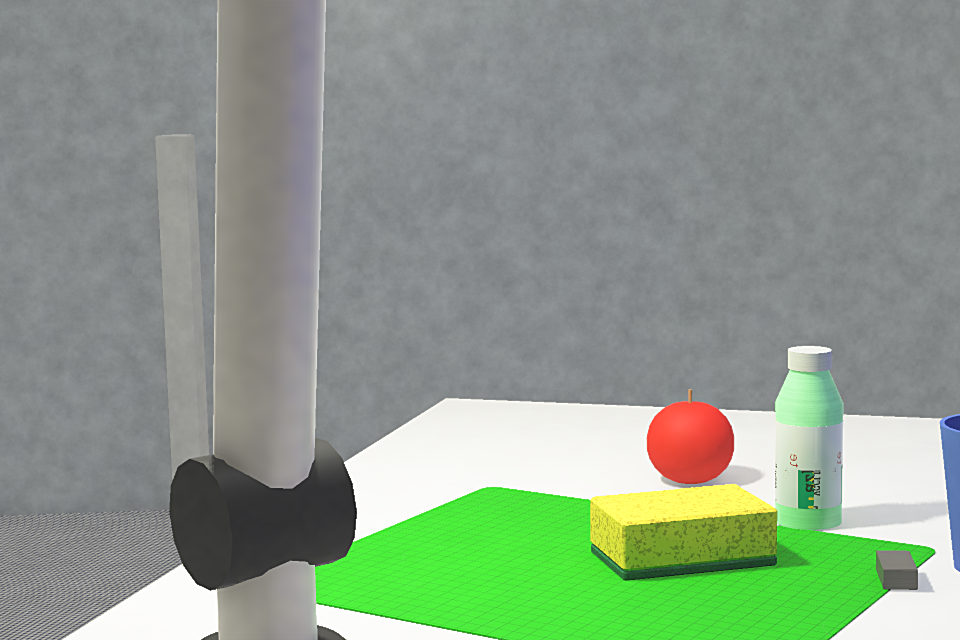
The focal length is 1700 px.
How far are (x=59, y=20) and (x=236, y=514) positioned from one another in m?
3.780

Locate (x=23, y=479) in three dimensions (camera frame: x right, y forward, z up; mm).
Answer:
(-1222, 4555, -427)

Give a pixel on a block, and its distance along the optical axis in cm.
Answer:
(896, 570), 105.7 cm

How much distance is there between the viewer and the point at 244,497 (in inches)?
32.74

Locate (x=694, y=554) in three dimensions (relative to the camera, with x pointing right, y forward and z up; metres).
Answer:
(0.138, 1.097, -0.151)

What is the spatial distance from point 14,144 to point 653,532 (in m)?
3.631

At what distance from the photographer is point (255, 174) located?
31.63 inches

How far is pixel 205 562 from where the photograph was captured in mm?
849

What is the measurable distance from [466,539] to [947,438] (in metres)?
0.334

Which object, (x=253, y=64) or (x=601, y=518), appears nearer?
(x=253, y=64)

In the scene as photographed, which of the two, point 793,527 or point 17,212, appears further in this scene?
point 17,212

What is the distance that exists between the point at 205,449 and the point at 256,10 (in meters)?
3.724

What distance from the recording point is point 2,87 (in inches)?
173.03

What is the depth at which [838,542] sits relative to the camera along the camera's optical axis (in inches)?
45.78

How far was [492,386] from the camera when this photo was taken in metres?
4.588

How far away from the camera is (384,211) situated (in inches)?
177.15

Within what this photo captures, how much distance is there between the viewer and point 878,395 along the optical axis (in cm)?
465.3

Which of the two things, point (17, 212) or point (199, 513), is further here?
point (17, 212)
